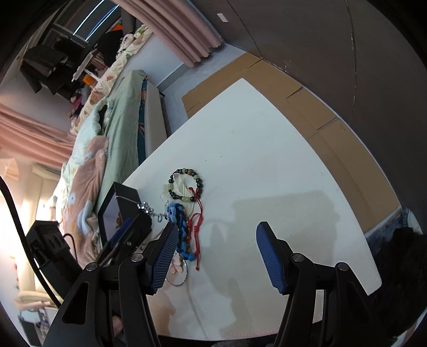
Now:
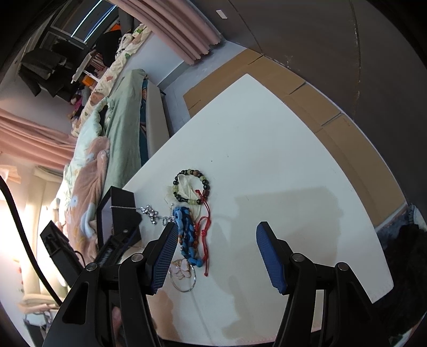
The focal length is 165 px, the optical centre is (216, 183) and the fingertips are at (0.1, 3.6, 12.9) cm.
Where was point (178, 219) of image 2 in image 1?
[172, 215]
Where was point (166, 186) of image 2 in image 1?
[162, 185]
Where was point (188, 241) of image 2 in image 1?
[181, 236]
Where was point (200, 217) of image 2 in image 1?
[193, 213]
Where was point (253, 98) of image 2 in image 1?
[247, 103]
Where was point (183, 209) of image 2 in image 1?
[177, 206]
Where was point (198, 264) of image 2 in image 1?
[190, 259]
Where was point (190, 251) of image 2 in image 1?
[183, 245]
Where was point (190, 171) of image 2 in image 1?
[185, 170]
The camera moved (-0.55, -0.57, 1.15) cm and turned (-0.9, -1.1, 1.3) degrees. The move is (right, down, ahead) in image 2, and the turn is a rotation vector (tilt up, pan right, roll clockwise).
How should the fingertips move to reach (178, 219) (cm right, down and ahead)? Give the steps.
Match in image 1: (172, 215)
Lens distortion: small
Without the rotation = (172, 215) rotated by (0.9, 1.1, -1.3) degrees = (176, 213)
Parallax in y = 213 - 219 = -6 px, too small to triangulate
Depth by eye: about 20.9 cm
Right of the camera: about -4.9 cm
Down from the camera: about 4.7 cm
Offset = (right, down, depth) - fingertips = (-4.9, 4.7, 20.9) - (0.1, 3.6, 12.9) = (-5.0, 1.1, 8.0) cm
Is that point where the fingertips would close? no
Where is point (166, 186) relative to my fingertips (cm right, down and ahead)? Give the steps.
Match in image 1: (162, 185)
Lens distortion: small
Without the rotation = (162, 185) rotated by (0.9, 1.1, -1.3) degrees = (166, 184)
Parallax in y = 184 - 186 = -2 px, too small to triangulate
Depth by eye: about 27.2 cm
Right of the camera: about -8.4 cm
Down from the camera: about 0.5 cm
Offset = (right, down, depth) - fingertips = (-8.4, 0.5, 27.2) - (0.1, 3.6, 12.9) = (-8.5, -3.1, 14.3) cm
Is that point where the fingertips would close? no
